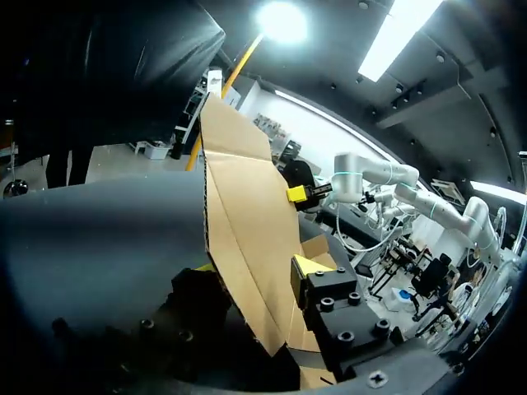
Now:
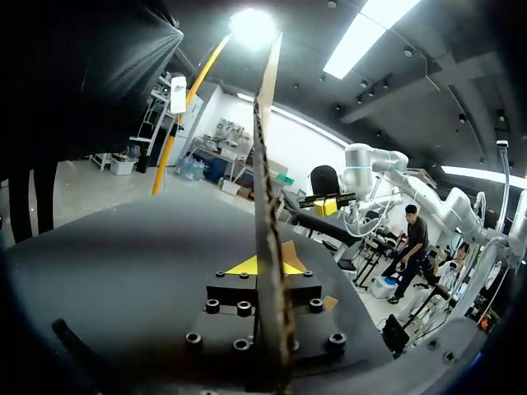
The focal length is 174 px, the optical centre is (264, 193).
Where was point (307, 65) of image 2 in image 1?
[343, 66]
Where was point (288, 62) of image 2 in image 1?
[324, 63]
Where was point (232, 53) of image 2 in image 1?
[271, 52]
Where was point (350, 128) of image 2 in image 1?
[385, 134]
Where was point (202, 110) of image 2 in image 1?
[239, 104]
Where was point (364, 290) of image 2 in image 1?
[377, 300]
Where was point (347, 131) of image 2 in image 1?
[382, 136]
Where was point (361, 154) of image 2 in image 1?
moved
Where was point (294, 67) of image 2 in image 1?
[330, 68]
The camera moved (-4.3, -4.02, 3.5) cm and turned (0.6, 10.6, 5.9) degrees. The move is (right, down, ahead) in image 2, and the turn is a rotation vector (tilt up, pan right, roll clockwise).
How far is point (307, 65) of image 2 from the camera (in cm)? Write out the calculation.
Same point in image 1: (343, 66)
Lens distortion: too large to triangulate
Depth ≈ 277.4 cm
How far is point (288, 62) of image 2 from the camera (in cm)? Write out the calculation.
Same point in image 1: (324, 63)
Lens distortion: too large to triangulate
Depth ≈ 291.9 cm
